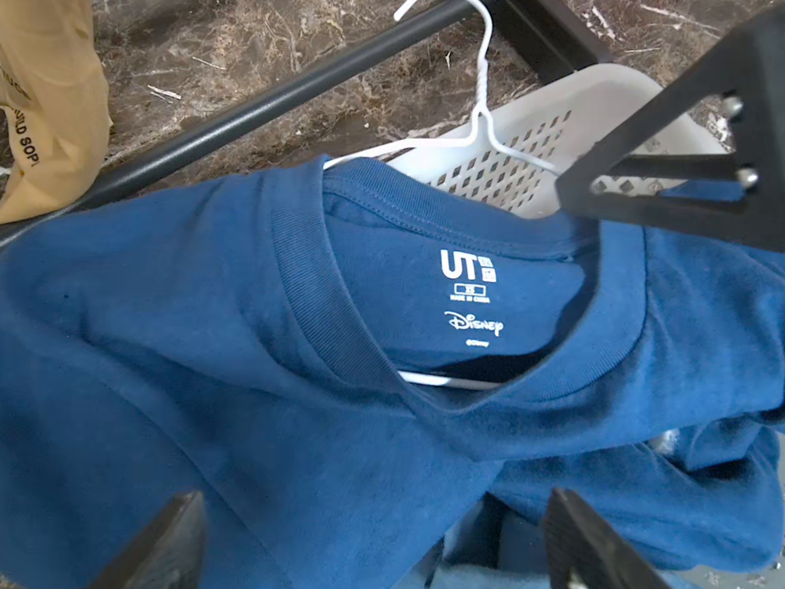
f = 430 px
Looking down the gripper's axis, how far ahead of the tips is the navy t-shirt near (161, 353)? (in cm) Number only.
6.3
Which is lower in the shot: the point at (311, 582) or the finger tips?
the point at (311, 582)
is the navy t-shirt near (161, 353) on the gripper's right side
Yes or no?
no
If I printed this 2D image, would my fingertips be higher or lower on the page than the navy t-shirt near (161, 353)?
lower
